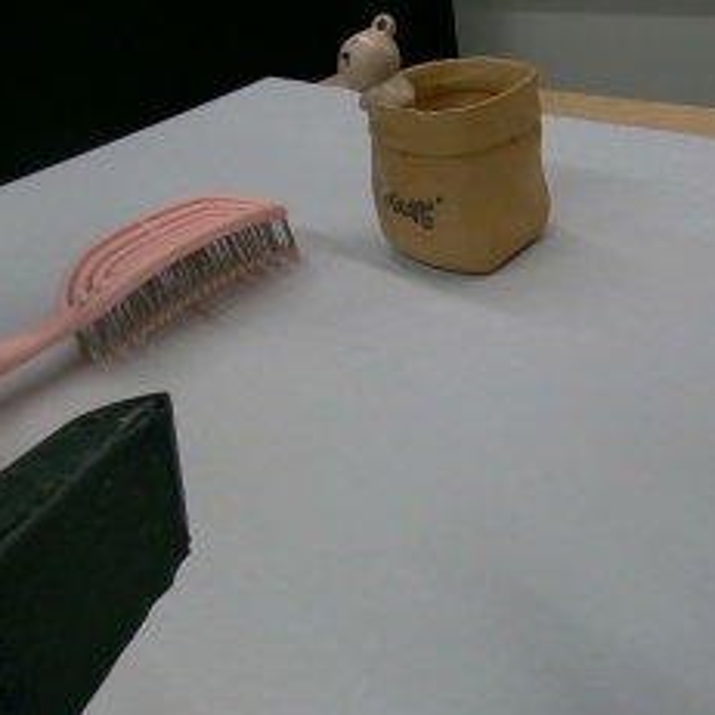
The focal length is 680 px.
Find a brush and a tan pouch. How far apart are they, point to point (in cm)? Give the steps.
Brush: at (208, 239), depth ≈ 30.8 cm
Tan pouch: at (459, 193), depth ≈ 28.5 cm
Gap across the image ≈ 11.5 cm
Depth gap = 30.8 - 28.5 = 2.3 cm
Distance = sqrt(gap across the image^2 + depth gap^2) = sqrt(11.5^2 + 2.3^2) = 11.7 cm
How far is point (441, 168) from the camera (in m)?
0.28
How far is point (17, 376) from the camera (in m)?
0.31
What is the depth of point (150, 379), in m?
0.29
